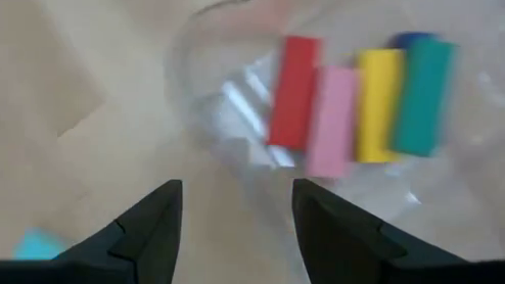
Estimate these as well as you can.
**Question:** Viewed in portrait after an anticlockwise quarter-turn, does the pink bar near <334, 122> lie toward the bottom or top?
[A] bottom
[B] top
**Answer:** B

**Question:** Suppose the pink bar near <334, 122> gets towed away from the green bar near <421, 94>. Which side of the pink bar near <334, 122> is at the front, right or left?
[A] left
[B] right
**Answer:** A

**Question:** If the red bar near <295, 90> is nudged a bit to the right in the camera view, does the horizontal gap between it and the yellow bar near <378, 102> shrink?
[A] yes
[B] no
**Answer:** A

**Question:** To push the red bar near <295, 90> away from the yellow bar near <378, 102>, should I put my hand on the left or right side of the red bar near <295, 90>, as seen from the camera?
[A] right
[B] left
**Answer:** A

